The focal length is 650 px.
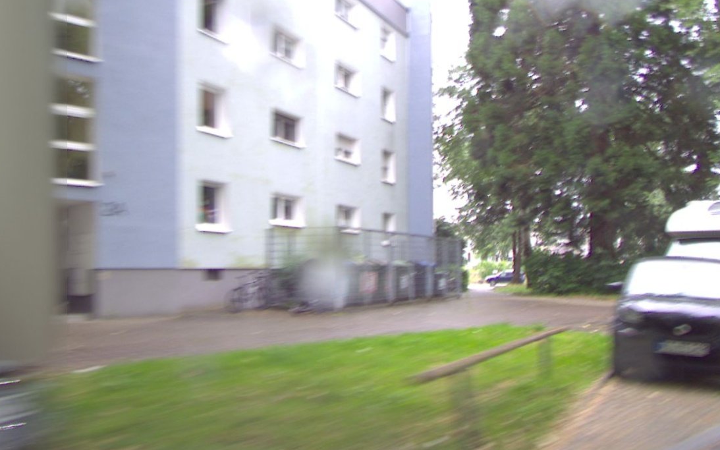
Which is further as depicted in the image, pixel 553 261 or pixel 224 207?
pixel 553 261

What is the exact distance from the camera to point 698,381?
8365 mm

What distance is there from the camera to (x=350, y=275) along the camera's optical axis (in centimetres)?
1815

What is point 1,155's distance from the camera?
13278 mm

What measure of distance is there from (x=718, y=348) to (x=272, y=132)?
16.3 meters

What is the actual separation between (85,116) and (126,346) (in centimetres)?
704

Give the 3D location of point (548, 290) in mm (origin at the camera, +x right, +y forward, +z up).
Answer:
(7894, 28341, -2687)

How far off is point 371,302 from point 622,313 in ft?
35.9

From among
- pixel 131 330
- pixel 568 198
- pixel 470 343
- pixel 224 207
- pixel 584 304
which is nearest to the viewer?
pixel 470 343

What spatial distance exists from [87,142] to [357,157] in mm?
14364

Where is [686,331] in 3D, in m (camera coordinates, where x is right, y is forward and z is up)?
(4.40, 9.24, -1.41)

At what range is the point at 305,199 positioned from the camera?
23.4 m

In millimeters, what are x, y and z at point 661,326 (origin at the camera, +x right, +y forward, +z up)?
(3681, 8345, -1212)

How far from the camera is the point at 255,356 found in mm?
8826

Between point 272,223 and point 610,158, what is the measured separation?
43.2 ft

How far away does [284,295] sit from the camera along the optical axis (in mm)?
18152

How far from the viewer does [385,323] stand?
14.4m

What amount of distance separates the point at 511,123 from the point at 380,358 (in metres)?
21.3

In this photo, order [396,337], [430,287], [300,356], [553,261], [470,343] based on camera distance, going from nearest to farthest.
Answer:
1. [300,356]
2. [470,343]
3. [396,337]
4. [430,287]
5. [553,261]

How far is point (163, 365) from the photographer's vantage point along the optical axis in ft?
26.7

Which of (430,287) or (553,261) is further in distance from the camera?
(553,261)

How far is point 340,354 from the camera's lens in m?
9.16

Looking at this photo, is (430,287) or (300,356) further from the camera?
(430,287)
